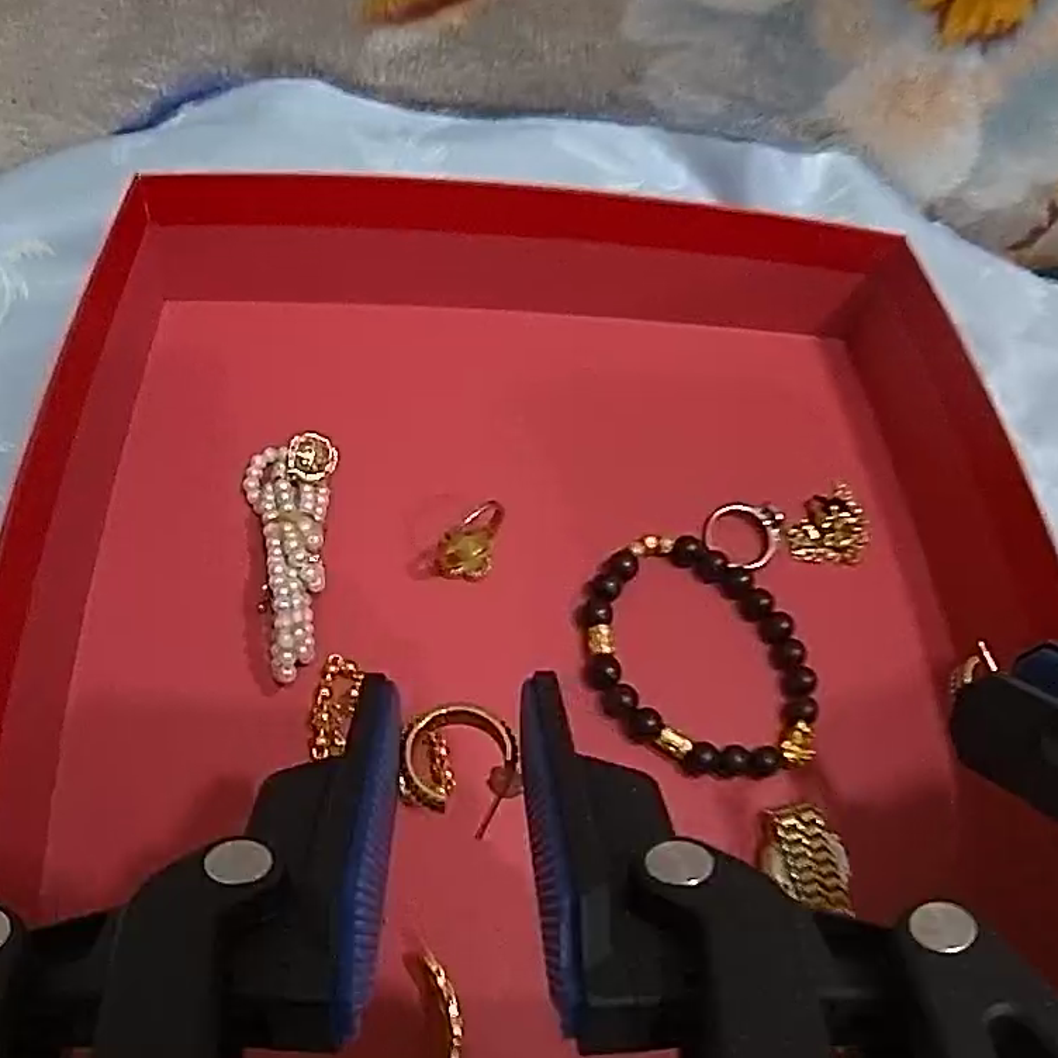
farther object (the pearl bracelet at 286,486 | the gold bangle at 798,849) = pearl bracelet
